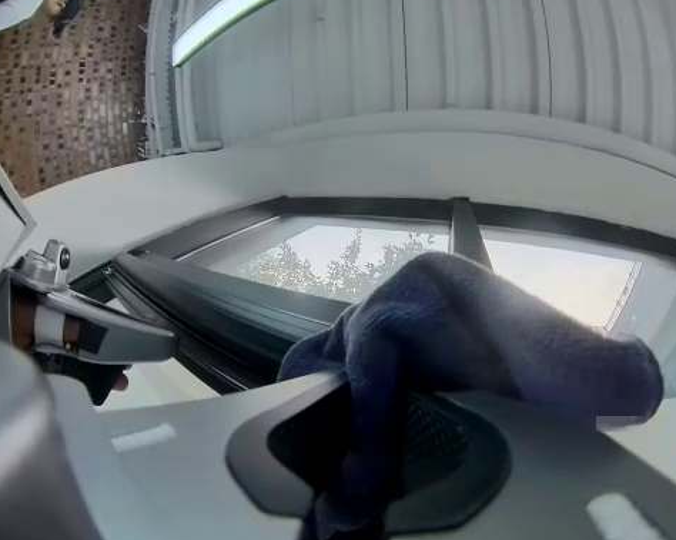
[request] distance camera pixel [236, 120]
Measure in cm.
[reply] 142.9 centimetres
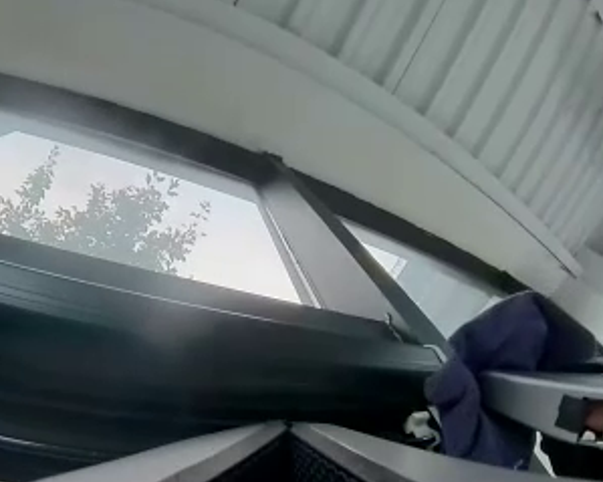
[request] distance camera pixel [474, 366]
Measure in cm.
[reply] 17.2 centimetres
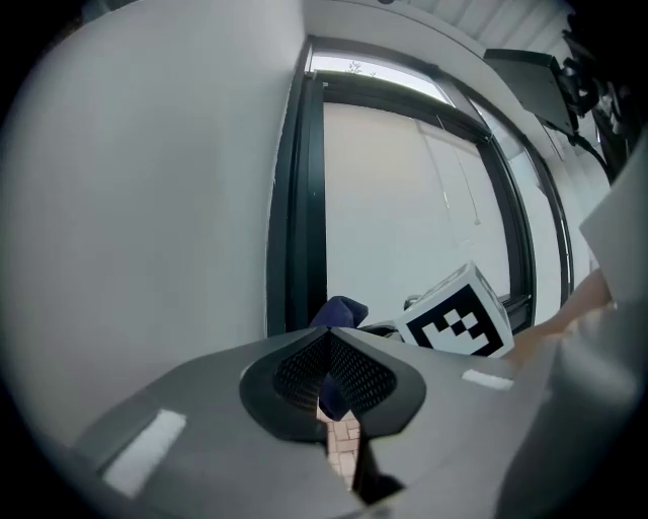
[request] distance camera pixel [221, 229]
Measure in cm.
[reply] 13.6 centimetres
